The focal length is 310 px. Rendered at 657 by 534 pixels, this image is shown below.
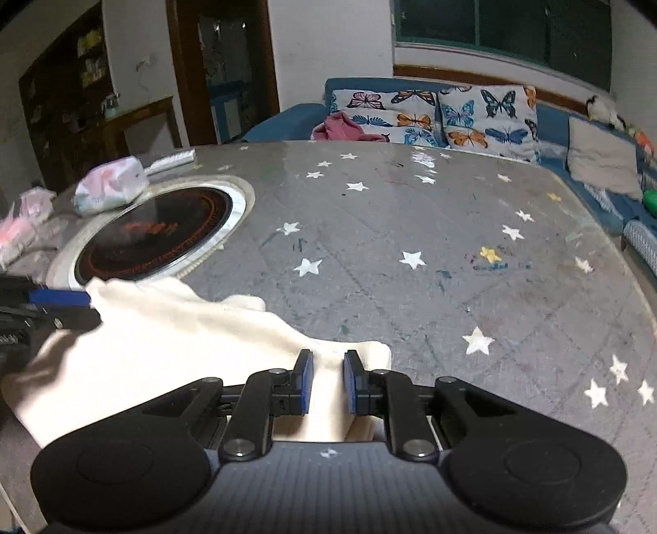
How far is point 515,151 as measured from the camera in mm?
1371

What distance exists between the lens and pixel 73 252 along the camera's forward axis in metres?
0.320

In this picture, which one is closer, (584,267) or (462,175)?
(584,267)

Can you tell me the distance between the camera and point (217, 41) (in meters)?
2.626

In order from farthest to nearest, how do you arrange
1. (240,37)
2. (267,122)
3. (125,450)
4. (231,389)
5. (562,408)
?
(240,37)
(267,122)
(562,408)
(231,389)
(125,450)

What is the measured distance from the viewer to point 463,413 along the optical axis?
68 mm

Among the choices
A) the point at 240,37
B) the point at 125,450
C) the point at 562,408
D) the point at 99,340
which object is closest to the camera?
the point at 125,450

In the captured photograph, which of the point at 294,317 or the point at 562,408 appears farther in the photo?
the point at 294,317

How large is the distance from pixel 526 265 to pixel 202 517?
289 millimetres

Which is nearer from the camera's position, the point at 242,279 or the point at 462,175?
the point at 242,279

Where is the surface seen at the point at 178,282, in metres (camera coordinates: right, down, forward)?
(-0.130, -0.002, 0.233)

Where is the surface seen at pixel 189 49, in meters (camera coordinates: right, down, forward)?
(-1.138, -1.881, 1.660)

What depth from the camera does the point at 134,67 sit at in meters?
1.650

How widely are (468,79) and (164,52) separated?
7.599 ft

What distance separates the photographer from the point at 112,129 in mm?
1445

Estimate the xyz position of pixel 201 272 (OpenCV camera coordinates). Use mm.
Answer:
(-119, -12, 257)

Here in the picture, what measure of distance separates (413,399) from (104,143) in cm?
231.1

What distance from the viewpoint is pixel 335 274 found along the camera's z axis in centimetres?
24.2

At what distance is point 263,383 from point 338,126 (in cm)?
153.6

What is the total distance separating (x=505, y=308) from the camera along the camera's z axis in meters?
0.201

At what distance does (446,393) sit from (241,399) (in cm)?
6.0

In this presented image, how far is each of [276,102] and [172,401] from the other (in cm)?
222.4

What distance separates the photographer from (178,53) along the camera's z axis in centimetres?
160.1
